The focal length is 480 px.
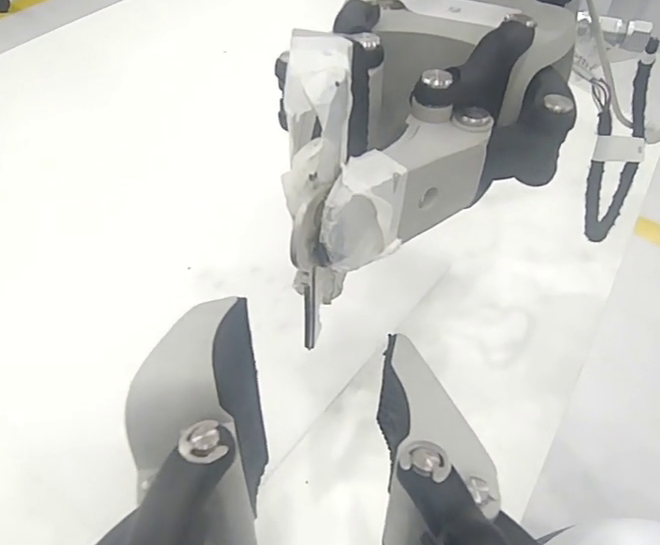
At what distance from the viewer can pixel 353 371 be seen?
12.36 inches

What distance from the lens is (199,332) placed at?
0.362ft

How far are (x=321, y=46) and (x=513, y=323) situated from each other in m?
0.302

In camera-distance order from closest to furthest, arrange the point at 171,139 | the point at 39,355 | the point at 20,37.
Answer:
the point at 39,355, the point at 171,139, the point at 20,37

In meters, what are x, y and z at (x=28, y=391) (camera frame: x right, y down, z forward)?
(-0.181, 0.070, 0.272)

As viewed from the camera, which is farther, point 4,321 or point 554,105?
point 4,321

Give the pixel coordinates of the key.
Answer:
(311, 317)

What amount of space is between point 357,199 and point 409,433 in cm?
5.1

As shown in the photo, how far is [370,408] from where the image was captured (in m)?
0.300

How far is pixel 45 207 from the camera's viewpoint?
0.364 m

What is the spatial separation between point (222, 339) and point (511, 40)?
107mm

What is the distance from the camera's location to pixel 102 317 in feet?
1.020

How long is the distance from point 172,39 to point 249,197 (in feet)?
0.817

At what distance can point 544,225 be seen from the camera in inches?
17.41

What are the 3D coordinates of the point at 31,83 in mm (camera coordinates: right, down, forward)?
(-275, -173, 454)

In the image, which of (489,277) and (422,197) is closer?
(422,197)

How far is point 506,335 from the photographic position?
1.171ft

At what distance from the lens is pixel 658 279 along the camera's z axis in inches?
52.86
